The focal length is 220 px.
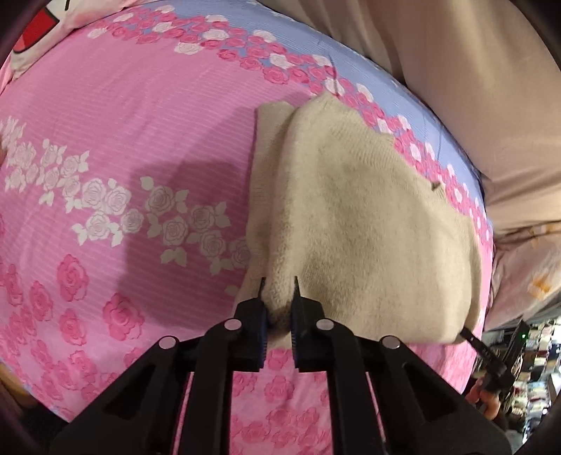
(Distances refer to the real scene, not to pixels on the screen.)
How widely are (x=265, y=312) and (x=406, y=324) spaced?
0.188 meters

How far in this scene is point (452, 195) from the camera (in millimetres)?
370

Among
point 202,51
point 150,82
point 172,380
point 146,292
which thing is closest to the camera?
point 172,380

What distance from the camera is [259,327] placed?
0.081m

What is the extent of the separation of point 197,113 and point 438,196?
388 mm

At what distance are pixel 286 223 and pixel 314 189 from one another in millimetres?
59

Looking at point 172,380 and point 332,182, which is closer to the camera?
point 172,380

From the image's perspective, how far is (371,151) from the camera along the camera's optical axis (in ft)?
0.748

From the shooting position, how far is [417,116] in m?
0.352

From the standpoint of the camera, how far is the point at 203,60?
190mm

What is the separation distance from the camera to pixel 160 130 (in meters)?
0.161

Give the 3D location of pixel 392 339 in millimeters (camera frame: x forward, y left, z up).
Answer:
(68, -45, -44)

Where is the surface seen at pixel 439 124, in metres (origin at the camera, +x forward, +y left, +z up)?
(0.384, -0.404, 0.259)

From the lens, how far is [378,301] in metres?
0.171

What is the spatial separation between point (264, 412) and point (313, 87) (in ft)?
1.274

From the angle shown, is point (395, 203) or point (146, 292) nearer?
point (146, 292)

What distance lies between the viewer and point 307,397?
17.0 centimetres
